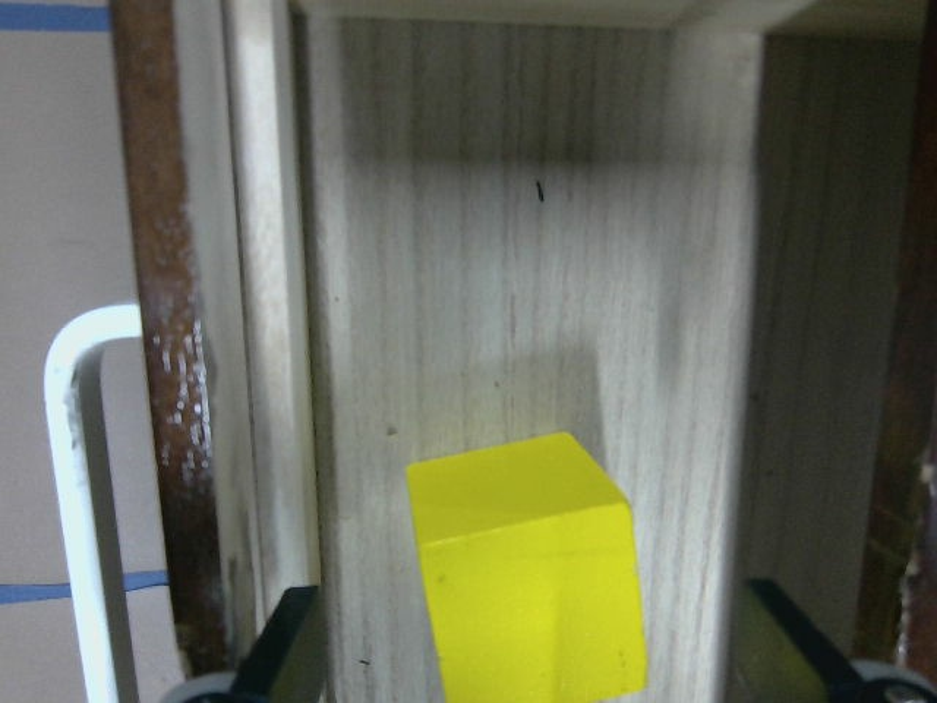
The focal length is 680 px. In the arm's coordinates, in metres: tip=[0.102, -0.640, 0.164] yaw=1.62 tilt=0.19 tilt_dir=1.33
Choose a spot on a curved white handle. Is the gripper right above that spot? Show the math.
Curved white handle: at (73, 362)
Going straight down, the gripper lands at: (524, 596)
Gap right in the picture ≈ -0.096 m
Gap up in the picture ≈ 0.060 m
Picture right, in the arm's axes = (cos(yaw), sin(yaw)) = (cos(1.62), sin(1.62)) = (-0.049, 0.999)
Picture up, in the arm's axes = (-sin(yaw), cos(yaw)) = (-0.999, -0.049)
Move = gap right × picture right + gap up × picture up = -0.096 × (-0.049, 0.999) + 0.060 × (-0.999, -0.049) = (-0.055, -0.099) m
Goal = tip + move = (0.102, -0.640) + (-0.055, -0.099) = (0.047, -0.739) m
Distance to move = √((-0.055)² + (-0.099)²) = 0.113 m
Lined up (within 0.02 m)? 0.113 ≥ 0.02, so no
